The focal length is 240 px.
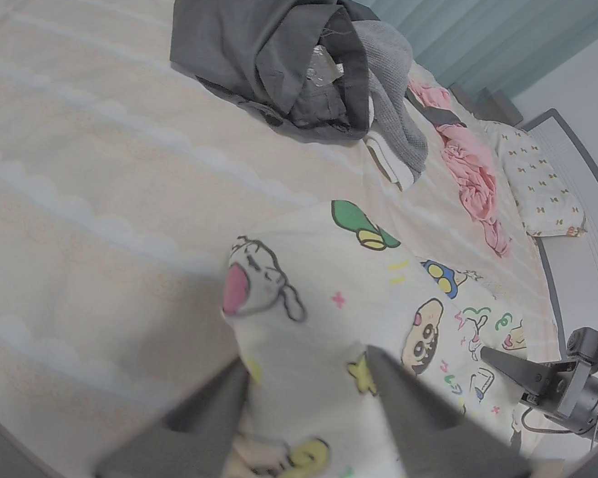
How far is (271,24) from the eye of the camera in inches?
5.93

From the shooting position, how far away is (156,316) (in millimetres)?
115

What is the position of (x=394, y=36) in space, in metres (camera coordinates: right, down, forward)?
(0.129, -0.279, 0.244)

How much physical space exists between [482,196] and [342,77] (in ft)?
1.20

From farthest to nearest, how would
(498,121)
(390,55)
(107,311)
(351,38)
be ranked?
(498,121)
(390,55)
(351,38)
(107,311)

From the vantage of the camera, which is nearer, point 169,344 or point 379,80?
point 169,344

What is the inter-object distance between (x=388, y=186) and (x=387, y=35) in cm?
21.2

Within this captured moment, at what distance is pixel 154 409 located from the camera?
0.10 m

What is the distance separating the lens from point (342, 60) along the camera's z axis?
212mm

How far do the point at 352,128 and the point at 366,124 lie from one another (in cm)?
1.6

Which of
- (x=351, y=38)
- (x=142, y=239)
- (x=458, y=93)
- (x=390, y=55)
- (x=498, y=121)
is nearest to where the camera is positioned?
(x=142, y=239)

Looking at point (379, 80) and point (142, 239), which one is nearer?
point (142, 239)

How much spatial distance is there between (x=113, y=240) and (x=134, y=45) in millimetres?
204

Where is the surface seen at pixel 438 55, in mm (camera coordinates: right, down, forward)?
(804, -1068, 1005)

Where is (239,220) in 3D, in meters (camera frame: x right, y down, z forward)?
(-0.041, -0.012, 0.160)

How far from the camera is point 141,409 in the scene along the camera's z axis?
0.09 metres

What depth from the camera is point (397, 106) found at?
0.24m

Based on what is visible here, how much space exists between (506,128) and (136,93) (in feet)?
4.75

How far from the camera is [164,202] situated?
0.453 ft

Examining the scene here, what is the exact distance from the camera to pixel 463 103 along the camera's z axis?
113.5cm

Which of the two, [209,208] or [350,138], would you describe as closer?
[209,208]

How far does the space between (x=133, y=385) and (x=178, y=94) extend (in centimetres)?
21.1

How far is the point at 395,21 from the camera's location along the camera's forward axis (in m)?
0.89
